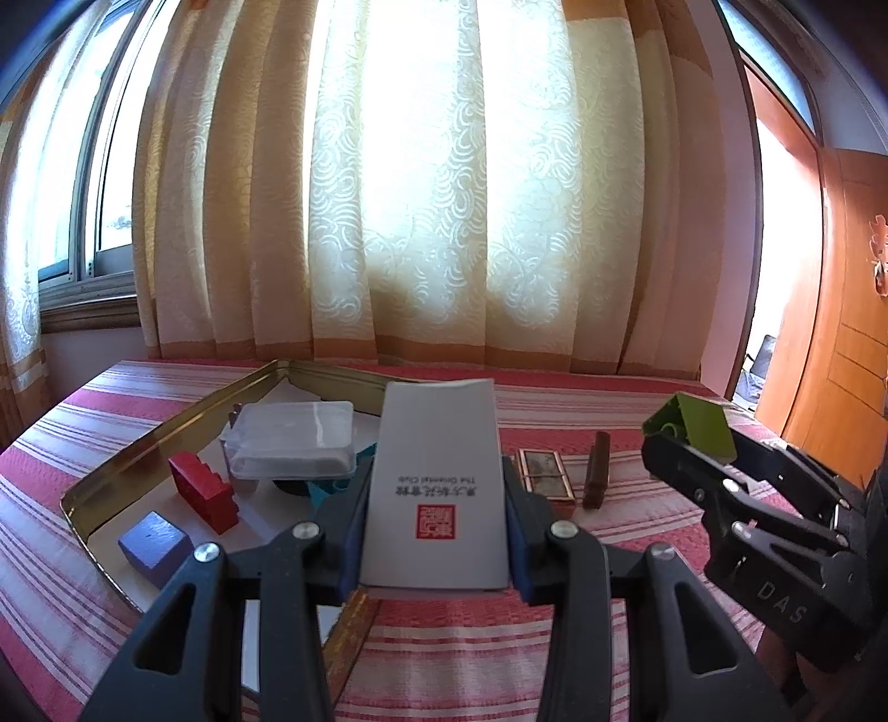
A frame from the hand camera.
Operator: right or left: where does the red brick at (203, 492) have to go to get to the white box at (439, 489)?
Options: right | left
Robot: right
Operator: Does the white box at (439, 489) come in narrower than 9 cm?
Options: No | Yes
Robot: Yes
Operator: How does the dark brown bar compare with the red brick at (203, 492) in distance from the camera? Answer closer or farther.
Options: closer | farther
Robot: farther
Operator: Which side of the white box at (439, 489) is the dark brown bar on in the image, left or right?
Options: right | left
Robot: right
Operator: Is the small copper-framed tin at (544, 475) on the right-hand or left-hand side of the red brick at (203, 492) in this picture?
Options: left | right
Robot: right
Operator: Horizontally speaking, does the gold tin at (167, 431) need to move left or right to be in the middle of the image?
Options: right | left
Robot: right
